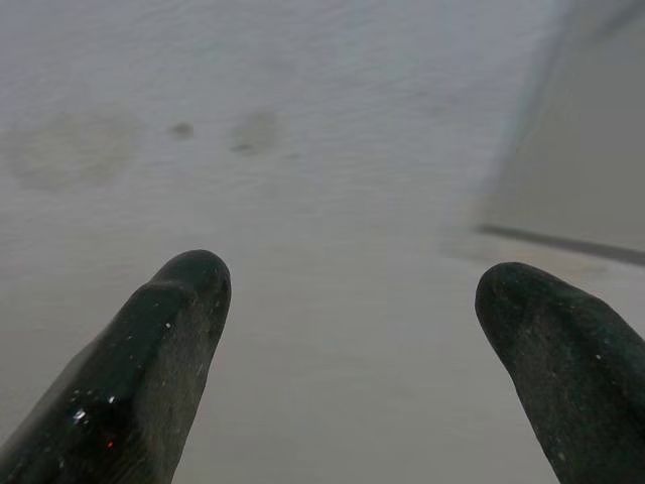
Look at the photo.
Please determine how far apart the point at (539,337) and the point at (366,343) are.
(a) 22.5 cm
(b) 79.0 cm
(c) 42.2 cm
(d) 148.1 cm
(a) 22.5 cm

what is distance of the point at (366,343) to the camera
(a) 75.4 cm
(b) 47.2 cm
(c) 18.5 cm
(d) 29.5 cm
(d) 29.5 cm

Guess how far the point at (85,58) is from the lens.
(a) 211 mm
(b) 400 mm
(a) 211 mm

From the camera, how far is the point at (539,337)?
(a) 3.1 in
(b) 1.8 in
(a) 3.1 in

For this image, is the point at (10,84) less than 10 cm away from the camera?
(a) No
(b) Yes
(a) No

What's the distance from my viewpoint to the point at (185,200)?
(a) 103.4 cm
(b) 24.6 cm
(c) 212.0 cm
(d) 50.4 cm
(b) 24.6 cm

